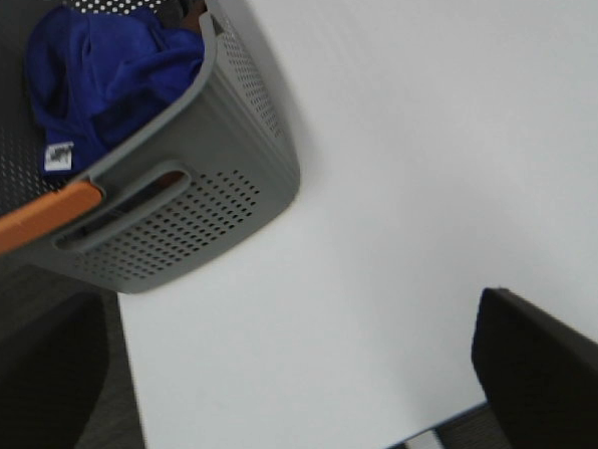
The distance from the camera to the orange handle near (31, 223) is 34 cm.
The distance from the camera to the deep blue towel near (112, 72) is 53 cm.
The distance from the camera to the grey perforated basket near (203, 208) is 42 cm.
The distance from the camera to pixel (558, 138) is 42 cm.
The distance from the camera to pixel (515, 92) is 45 cm.
The distance from the camera to pixel (201, 139) is 36 cm.
The nearer to the camera, of pixel (132, 186) and pixel (18, 70), is pixel (132, 186).
